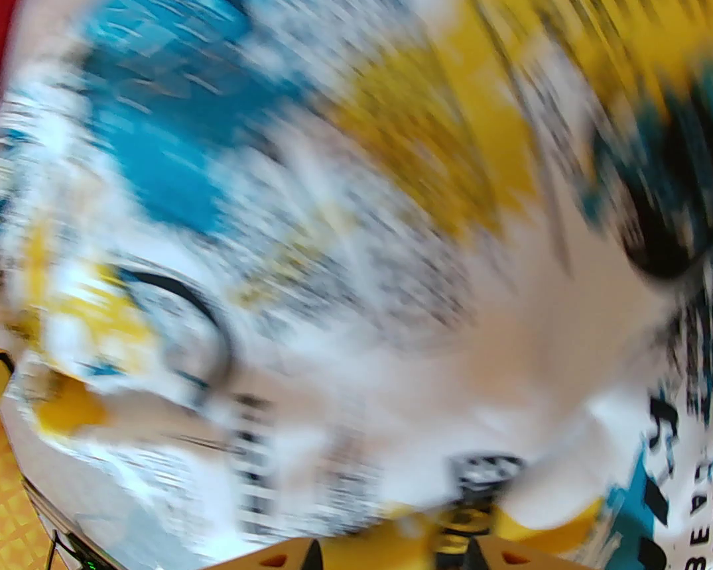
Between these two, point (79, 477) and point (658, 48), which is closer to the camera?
point (658, 48)

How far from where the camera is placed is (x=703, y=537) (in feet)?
0.297

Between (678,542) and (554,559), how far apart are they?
0.079m

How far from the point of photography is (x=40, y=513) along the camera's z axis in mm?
472

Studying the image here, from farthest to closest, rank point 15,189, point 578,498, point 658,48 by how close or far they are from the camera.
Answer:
1. point 15,189
2. point 578,498
3. point 658,48

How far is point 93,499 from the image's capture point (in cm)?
30.5

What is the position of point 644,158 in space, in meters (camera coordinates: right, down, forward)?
(0.074, -0.035, 0.093)

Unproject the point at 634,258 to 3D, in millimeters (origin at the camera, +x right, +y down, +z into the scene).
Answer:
(72, -8, 99)

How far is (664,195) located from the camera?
0.092m

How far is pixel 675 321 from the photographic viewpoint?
0.313 feet

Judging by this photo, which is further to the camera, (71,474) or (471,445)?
(71,474)

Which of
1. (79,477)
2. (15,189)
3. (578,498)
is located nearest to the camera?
(578,498)

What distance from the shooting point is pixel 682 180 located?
0.089 m

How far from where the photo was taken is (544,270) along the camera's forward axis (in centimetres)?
11.2

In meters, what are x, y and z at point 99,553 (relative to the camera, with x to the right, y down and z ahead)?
(-0.296, 0.291, 0.359)

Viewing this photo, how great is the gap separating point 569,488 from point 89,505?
40.2 cm

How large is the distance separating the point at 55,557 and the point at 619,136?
0.682 m

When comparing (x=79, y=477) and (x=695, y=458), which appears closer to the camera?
(x=695, y=458)

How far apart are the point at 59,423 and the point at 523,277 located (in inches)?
9.81

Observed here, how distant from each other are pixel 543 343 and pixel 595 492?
51 millimetres

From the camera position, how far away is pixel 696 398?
9.3cm

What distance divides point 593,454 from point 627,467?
1.2 cm

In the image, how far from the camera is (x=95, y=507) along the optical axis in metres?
0.309
